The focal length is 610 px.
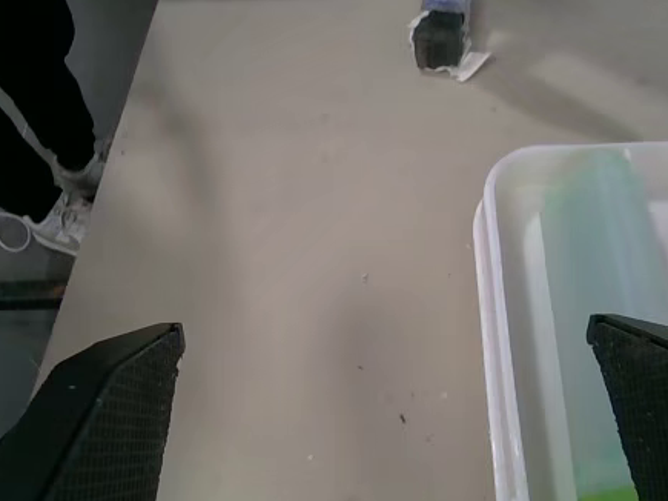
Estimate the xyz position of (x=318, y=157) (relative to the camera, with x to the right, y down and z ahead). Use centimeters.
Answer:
(-0.5, -3.0, 19.6)

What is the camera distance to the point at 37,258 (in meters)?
1.223

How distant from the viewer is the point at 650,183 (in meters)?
0.158

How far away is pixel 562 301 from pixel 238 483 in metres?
0.089

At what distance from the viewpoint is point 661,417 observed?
0.261 feet

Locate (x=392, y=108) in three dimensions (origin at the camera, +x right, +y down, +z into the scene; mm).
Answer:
(19, -47, 204)

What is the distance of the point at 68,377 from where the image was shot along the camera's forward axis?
0.073 meters

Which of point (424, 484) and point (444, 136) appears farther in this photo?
point (444, 136)

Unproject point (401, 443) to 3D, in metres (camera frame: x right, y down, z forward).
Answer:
(0.016, 0.045, 0.139)

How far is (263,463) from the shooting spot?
0.462ft

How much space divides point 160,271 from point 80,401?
113 millimetres

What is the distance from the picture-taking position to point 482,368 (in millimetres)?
147

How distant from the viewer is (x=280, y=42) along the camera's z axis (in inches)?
9.13

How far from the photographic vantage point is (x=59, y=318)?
172mm

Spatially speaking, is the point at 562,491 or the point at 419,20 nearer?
the point at 562,491

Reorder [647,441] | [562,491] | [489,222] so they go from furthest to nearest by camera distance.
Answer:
[489,222] > [562,491] > [647,441]

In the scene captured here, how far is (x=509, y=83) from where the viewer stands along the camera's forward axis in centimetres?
20.4

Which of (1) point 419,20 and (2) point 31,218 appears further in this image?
(2) point 31,218

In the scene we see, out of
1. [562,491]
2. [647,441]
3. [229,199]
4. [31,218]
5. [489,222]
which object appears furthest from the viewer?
[31,218]

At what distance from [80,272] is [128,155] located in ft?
0.155

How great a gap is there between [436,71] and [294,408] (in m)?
0.128

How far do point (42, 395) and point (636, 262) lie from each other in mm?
132
